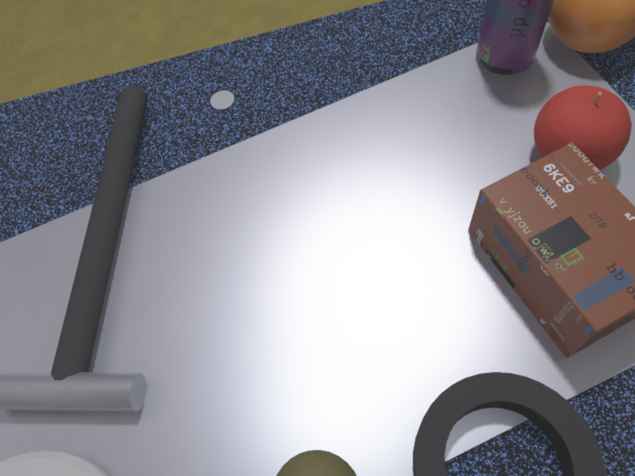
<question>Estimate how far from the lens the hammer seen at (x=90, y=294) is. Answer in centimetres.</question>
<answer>around 42 cm</answer>
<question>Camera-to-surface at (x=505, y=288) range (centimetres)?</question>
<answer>around 41 cm</answer>
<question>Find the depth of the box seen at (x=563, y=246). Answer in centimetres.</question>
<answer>around 35 cm</answer>
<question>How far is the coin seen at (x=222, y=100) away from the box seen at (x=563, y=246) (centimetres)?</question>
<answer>around 33 cm</answer>
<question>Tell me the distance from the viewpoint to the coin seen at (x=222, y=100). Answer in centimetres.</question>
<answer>around 52 cm</answer>
